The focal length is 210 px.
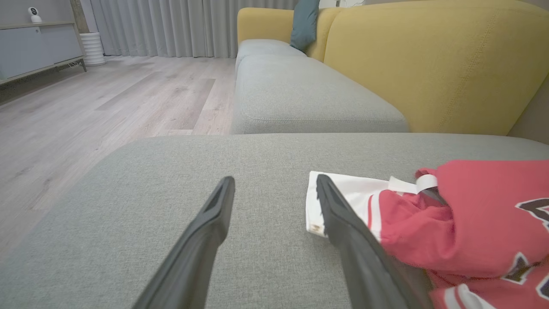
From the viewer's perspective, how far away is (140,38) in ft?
10.13

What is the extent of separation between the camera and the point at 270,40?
2.25 meters

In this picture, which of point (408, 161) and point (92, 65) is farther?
point (92, 65)

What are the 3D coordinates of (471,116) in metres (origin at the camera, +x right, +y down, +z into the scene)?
(0.573, -0.137, 0.588)

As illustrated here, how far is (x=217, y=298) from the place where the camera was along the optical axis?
0.570 ft

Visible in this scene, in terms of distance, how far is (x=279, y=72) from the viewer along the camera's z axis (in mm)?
933

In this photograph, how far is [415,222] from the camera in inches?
7.03

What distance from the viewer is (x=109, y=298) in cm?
17.0

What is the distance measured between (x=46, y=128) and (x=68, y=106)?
0.38 m

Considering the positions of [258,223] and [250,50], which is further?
[250,50]

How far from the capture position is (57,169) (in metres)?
0.87

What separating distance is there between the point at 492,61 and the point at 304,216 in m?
0.67

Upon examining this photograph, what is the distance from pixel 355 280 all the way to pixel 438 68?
77.3 centimetres

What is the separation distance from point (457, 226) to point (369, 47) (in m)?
1.00

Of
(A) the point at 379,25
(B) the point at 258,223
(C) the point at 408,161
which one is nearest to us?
(B) the point at 258,223

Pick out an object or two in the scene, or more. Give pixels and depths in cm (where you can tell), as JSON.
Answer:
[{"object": "shirt", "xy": [472, 214]}, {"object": "cushion", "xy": [171, 171], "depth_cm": 31.1}]

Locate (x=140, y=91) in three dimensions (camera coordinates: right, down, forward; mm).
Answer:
(-1151, -620, 1767)

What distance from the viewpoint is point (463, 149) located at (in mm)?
401
